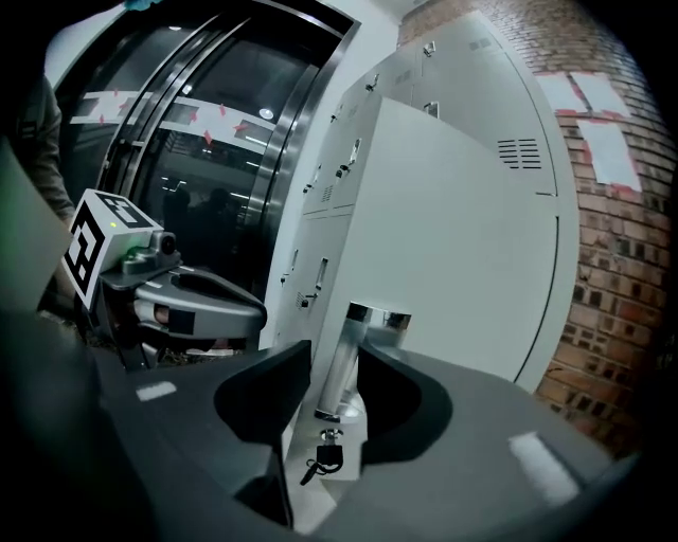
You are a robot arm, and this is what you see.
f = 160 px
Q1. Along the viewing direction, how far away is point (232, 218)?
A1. ~74.3 centimeters

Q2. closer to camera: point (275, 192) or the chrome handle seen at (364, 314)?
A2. the chrome handle seen at (364, 314)

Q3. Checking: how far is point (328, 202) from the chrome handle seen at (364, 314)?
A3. ~55.6 centimeters

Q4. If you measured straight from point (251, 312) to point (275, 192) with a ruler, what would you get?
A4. ~78.1 centimeters

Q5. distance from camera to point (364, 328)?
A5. ~9.7 centimeters

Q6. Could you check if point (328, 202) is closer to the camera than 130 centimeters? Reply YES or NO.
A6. YES

